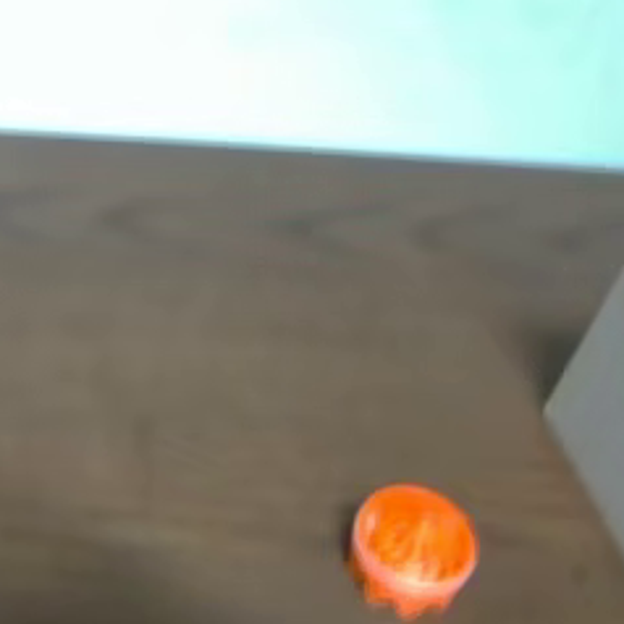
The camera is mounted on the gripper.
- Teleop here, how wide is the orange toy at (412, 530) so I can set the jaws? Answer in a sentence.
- It's about 5 centimeters across.
